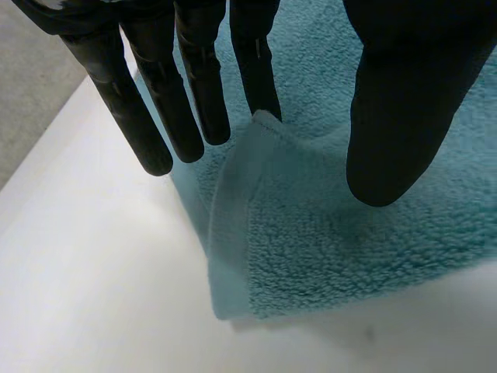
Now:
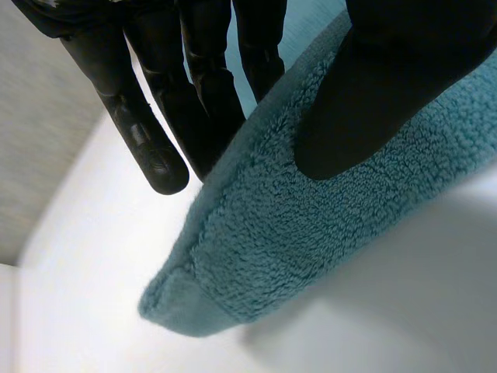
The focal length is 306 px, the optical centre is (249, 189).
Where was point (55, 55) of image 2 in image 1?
out of view
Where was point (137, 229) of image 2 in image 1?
[89, 266]
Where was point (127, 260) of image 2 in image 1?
[74, 307]
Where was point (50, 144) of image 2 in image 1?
out of view
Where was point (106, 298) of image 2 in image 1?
[41, 360]
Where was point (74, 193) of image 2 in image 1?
[5, 218]
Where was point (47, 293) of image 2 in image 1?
out of view
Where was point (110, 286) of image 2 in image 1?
[48, 342]
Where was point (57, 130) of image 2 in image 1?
out of view
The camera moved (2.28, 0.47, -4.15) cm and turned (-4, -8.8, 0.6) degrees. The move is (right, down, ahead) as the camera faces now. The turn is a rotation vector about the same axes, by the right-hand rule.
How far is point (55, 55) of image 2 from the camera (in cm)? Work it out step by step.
In image 1: out of view, so can't triangulate
Depth by eye: about 53.5 cm
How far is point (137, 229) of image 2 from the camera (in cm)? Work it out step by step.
In image 1: (89, 266)
Lens distortion: small
Corrected for the turn = (89, 266) rotated by (4, 8.8, -0.6) degrees = (147, 241)
Parallax in y = 241 - 229 = 12 px
Pixels from centre = 241 - 189 = 52 px
Depth = (focal length * move down - pixels from centre * move ahead) / parallax = (306 * 0.47 - 52 * (-4.15)) / 12 = (143.82 - (-215.8)) / 12 = 359.62 / 12 = 30.0 cm
